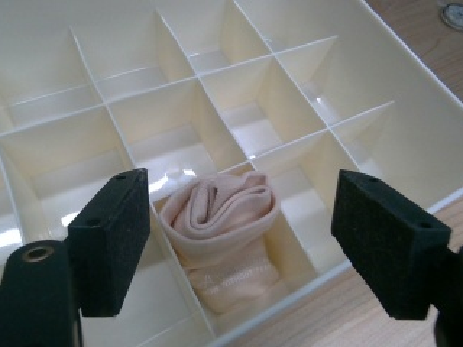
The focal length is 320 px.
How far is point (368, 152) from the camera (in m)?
0.236
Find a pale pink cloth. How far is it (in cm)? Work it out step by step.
Position in the image: (219, 213)
Edge pixels: (181, 260), (277, 212)
Apparent size = √((277 − 181)² + (260 − 212)²) = 107 px
Real size ≈ 5.0 cm
Depth = focal length × real size / apparent size = 320 × 5.0 / 107 = 15.0 cm
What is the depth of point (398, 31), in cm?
31.9
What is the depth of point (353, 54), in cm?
22.0
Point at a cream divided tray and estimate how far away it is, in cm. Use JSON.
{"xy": [67, 91], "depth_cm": 22.7}
